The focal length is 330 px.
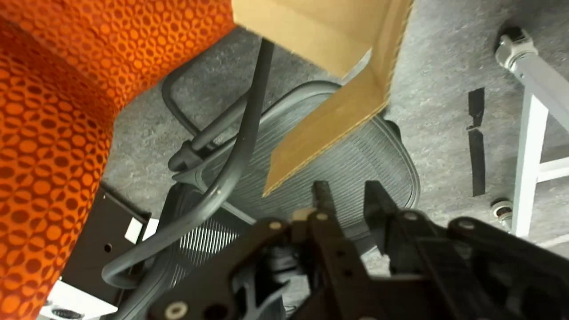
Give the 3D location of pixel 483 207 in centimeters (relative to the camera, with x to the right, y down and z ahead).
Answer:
(86.4, 20.4, 142.8)

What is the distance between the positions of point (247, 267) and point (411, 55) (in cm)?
102.5

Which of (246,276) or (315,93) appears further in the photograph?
(315,93)

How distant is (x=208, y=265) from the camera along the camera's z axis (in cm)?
9.9

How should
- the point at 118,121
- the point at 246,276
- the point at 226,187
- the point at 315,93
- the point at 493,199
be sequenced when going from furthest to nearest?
the point at 493,199 > the point at 118,121 > the point at 315,93 > the point at 226,187 > the point at 246,276

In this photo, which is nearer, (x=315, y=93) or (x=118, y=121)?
(x=315, y=93)

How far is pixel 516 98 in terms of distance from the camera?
108.5cm

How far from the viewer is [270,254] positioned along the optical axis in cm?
11.1

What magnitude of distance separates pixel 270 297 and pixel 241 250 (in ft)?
0.081

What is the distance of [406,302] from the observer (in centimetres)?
8.7

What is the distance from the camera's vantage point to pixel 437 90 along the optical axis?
106.6cm

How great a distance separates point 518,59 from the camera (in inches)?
34.72

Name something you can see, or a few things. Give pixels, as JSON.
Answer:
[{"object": "orange fabric", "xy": [57, 155]}]

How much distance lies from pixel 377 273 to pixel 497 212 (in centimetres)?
73.2

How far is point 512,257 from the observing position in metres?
0.102

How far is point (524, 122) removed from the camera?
93.2 cm

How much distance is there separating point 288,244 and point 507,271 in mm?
72

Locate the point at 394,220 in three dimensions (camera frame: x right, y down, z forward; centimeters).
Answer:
(4.3, 2.4, 12.9)
